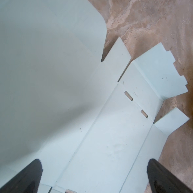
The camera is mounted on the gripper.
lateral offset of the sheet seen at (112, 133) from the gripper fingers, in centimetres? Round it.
Right: 3 cm
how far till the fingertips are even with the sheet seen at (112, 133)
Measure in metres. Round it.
0.06 m
